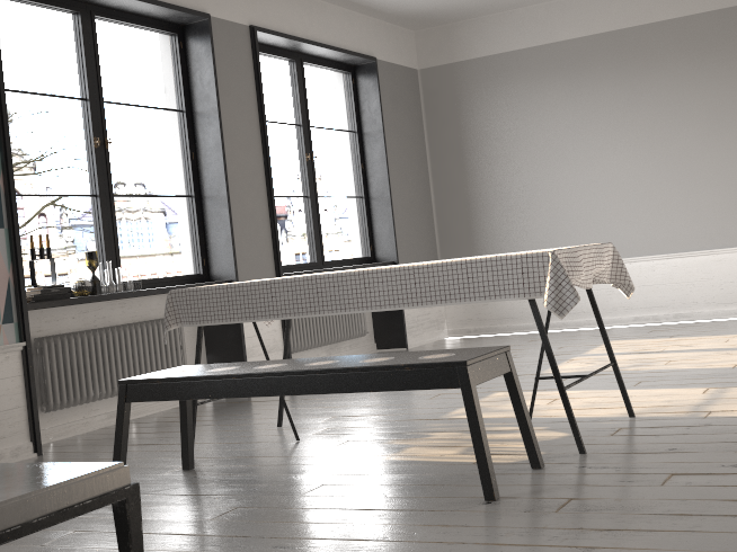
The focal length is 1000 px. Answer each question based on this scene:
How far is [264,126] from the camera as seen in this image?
7.31 meters

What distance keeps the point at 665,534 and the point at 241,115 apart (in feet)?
16.8

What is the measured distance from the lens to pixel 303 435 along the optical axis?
16.4 feet

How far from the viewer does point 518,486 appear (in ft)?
11.2

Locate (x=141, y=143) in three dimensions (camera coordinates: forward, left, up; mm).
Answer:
(51339, 11460, 6731)

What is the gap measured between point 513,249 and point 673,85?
2.09 m

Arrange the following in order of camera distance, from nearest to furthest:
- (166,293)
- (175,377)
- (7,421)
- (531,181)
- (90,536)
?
(90,536) < (175,377) < (7,421) < (166,293) < (531,181)

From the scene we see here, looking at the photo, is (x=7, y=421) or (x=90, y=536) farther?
(x=7, y=421)

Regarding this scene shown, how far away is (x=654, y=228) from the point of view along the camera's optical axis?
28.2 feet

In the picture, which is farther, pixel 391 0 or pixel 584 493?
pixel 391 0

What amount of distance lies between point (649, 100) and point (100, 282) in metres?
4.99

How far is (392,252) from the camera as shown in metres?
8.88

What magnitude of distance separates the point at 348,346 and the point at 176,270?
45.3 m

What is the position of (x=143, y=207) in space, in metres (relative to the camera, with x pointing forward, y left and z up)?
(51.13, 11.27, 3.46)

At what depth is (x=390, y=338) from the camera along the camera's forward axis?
29.4 feet

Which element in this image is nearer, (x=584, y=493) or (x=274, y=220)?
(x=584, y=493)

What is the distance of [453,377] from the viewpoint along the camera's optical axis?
3.32 metres

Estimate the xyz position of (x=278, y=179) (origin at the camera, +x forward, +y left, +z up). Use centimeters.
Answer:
(6144, 545, 591)

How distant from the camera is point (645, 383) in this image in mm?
5307

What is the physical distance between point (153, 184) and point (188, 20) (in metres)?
46.2

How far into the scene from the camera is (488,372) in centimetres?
343

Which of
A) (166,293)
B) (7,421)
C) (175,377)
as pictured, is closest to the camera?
(175,377)

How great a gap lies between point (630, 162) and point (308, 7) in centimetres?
310
